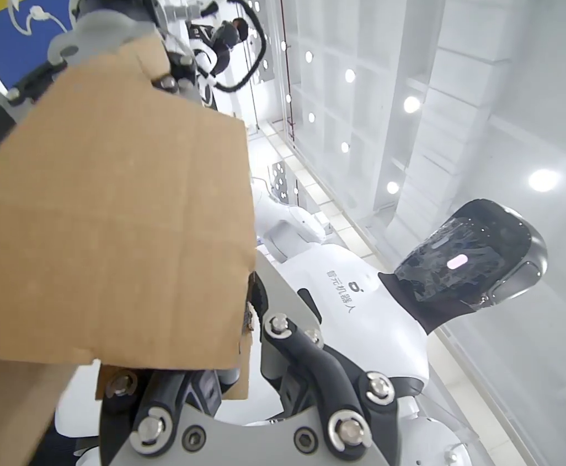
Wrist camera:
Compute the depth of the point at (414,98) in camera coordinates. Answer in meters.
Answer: 4.45m
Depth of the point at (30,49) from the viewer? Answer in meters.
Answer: 1.03m
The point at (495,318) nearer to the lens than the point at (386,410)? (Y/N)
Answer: N
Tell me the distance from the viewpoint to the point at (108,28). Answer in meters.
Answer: 0.16m
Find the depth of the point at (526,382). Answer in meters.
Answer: 3.67m
